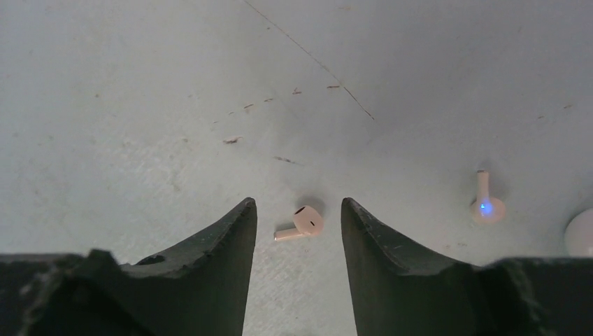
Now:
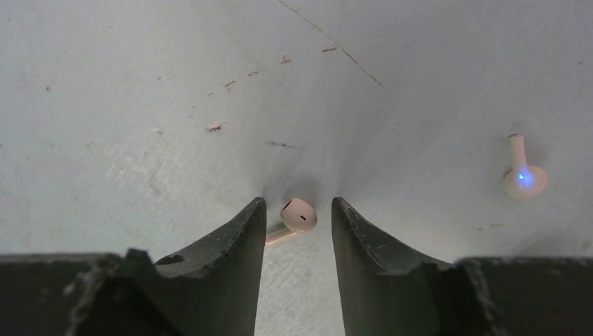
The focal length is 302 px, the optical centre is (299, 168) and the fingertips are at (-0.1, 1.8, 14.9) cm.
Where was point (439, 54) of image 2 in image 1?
[424, 100]
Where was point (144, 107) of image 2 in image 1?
[174, 118]
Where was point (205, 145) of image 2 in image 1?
[222, 154]
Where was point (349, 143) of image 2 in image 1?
[342, 165]
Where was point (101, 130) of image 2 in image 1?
[136, 133]
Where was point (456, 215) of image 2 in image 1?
[428, 233]
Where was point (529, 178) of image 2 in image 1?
[490, 208]
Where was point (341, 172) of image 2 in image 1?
[334, 188]
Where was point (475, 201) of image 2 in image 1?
[445, 222]
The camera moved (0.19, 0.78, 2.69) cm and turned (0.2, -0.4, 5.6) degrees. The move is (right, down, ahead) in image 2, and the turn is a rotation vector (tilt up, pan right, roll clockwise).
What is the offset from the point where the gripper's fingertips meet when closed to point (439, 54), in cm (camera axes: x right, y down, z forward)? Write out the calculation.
In image 1: (424, 100)
Lens distortion: small
With the camera's turn undone = (424, 100) rotated by (-0.2, 0.4, -5.6) degrees = (419, 89)
Parallax in y = 89 - 54 = 35 px
Pixels from centre = 89 - 168 = -79 px
Depth = (focal length × move down - pixels from centre × move ahead) / parallax = (302 × 0.78 - (-79) × 2.69) / 35 = (235.56 - (-212.51)) / 35 = 448.07 / 35 = 12.8 cm
Right of the camera = (x - centre x) × depth / focal length = (439 - 299) × 12.8 / 302 = 5.9 cm
Down from the camera = (y - centre y) × depth / focal length = (54 - 168) × 12.8 / 302 = -4.8 cm
From the fingertips = (right, down, depth) - fingertips = (5.9, -4.8, 12.8) - (-0.1, 1.8, 14.9) = (6.0, -6.6, -2.1) cm
Would closing now pinch that exact spot? no
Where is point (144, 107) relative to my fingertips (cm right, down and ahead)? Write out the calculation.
In image 1: (174, 118)
Lens distortion: small
With the camera's turn undone = (174, 118) rotated by (-0.2, 0.4, -5.6) degrees = (172, 132)
Parallax in x = 172 - 144 = 28 px
Pixels from centre = 172 - 299 = -127 px
Depth = (focal length × move right - pixels from centre × move ahead) / parallax = (302 × 0.19 - (-127) × 2.69) / 28 = (57.38 - (-341.63)) / 28 = 399.01 / 28 = 14.3 cm
Right of the camera = (x - centre x) × depth / focal length = (144 - 299) × 14.3 / 302 = -7.3 cm
Down from the camera = (y - centre y) × depth / focal length = (107 - 168) × 14.3 / 302 = -2.9 cm
From the fingertips = (right, down, depth) - fingertips = (-7.3, -2.9, 14.3) - (-0.1, 1.8, 14.9) = (-7.2, -4.7, -0.6) cm
Would closing now pinch that exact spot? no
